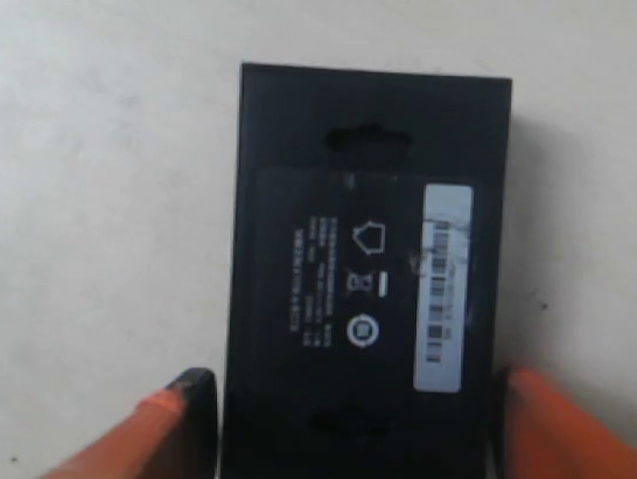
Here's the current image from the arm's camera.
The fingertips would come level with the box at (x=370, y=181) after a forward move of 0.2 in.
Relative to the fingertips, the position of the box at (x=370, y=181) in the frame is higher.
